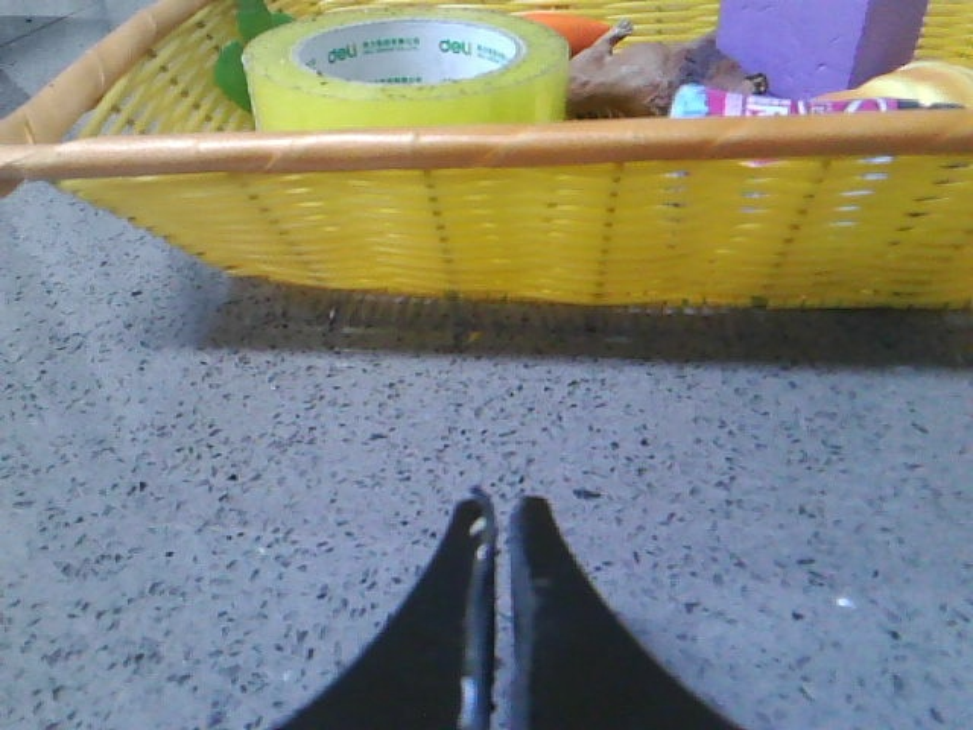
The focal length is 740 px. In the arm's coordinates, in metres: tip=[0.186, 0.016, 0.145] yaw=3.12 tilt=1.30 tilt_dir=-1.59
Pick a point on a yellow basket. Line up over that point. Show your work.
Yellow basket: at (487, 213)
Where the gripper would land: (507, 687)
Error right in the picture: about 0.001 m
Error up in the picture: about 0.094 m
Picture right, in the arm's axes = (cos(yaw), sin(yaw)) = (cos(3.12), sin(3.12)) = (-1.000, 0.022)
Picture up, in the arm's axes = (-sin(yaw), cos(yaw)) = (-0.022, -1.000)
Move = error right * picture right + error up * picture up = 0.001 * (-1.000, 0.022) + 0.094 * (-0.022, -1.000) = (-0.003, -0.094) m
Goal = tip + move = (0.186, 0.016) + (-0.003, -0.094) = (0.183, -0.078) m
Length of the move = sqrt((-0.003)^2 + (-0.094)^2) = 0.094 m
Already lined up (within 0.02 m)? 0.094 >= 0.02, so no
